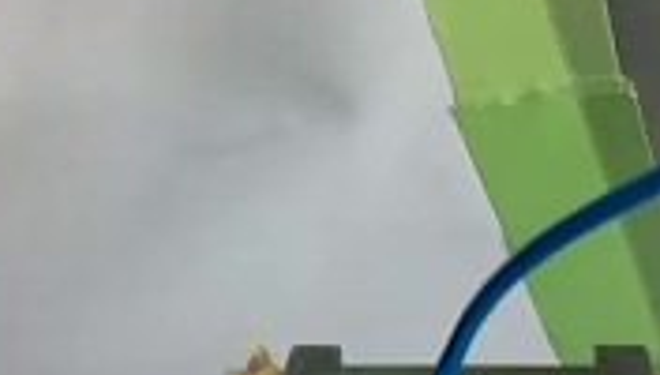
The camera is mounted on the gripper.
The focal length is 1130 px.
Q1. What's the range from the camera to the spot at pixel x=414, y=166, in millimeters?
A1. From where the picture was taken, the spot at pixel x=414, y=166 is about 285 millimeters away.

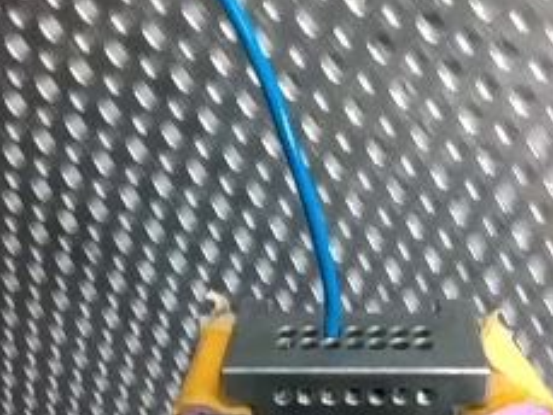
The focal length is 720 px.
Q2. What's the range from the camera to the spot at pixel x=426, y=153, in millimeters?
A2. From where the picture was taken, the spot at pixel x=426, y=153 is about 289 millimeters away.

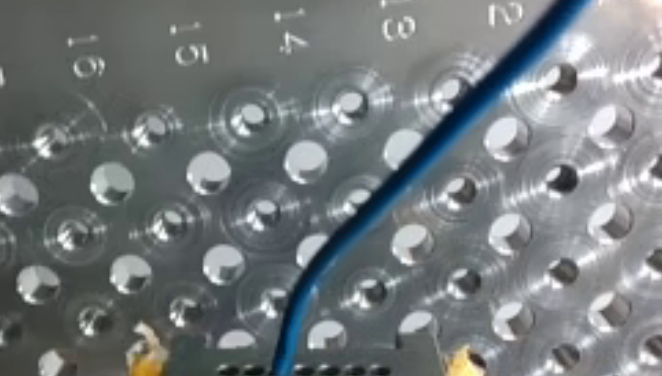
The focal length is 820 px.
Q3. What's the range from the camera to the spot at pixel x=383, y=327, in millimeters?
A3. From where the picture was taken, the spot at pixel x=383, y=327 is about 178 millimeters away.

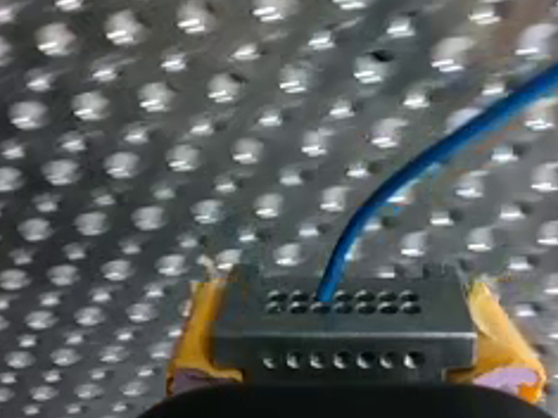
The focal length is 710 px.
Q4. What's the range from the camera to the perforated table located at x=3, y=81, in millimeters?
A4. From where the picture was taken, the perforated table located at x=3, y=81 is about 203 millimeters away.

